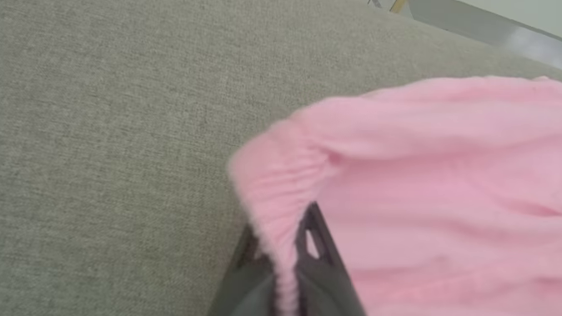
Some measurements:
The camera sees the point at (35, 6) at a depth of 189mm.
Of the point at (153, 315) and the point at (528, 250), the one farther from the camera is the point at (528, 250).
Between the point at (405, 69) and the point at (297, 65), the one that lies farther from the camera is the point at (405, 69).
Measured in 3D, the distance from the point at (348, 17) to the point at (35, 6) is 189mm.
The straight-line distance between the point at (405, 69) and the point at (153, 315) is 207mm.
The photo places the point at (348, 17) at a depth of 282mm.
